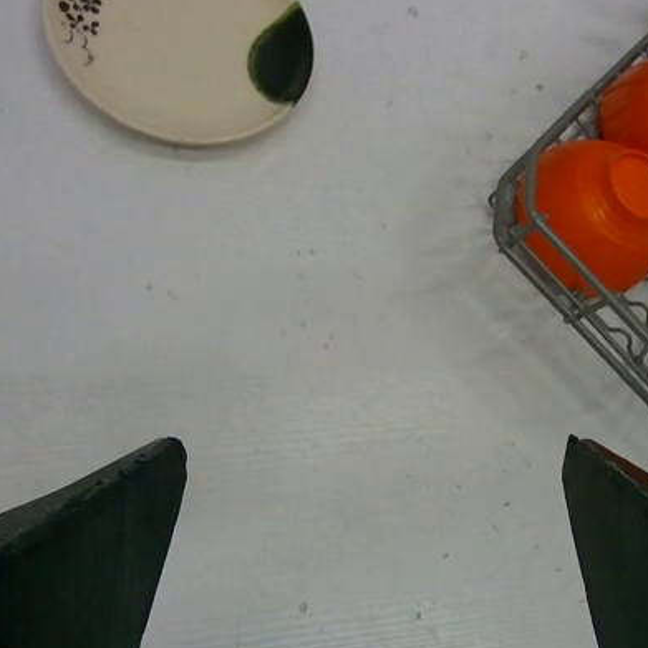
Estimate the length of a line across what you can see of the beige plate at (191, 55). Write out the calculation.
Real size: about 14.5 cm
Edges: (57, 57), (312, 57)
Size in the image = 312 - 57 = 255 px
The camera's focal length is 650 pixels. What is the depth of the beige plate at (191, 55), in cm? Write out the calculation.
Depth = focal length * real size / size in the image = 650 * 14.5 / 255 = 37.0 cm
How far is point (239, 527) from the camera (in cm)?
33.1
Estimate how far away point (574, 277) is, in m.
0.415
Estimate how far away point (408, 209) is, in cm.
41.4
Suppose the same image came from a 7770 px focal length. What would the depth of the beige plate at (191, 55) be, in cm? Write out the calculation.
Depth = focal length * real size / size in the image = 7770 * 14.5 / 255 = 441.8 cm
